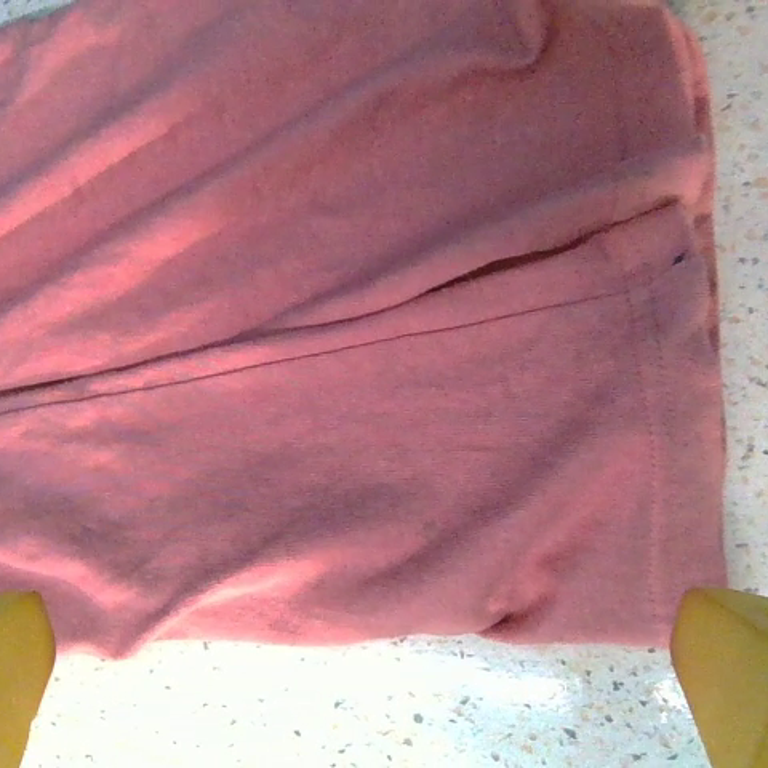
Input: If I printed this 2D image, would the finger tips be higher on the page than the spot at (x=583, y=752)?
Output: Yes.
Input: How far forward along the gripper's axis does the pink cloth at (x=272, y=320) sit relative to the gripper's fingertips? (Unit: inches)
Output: Counting only the direction the gripper points, the pink cloth at (x=272, y=320) is ahead of the jaw tips by 5.5 inches.
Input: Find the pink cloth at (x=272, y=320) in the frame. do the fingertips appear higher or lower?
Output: The fingertips are lower in the frame.
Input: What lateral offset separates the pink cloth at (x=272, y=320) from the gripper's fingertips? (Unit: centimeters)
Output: With respect to the gripper tips, the lateral displacement of the pink cloth at (x=272, y=320) is 2.9 centimeters left.
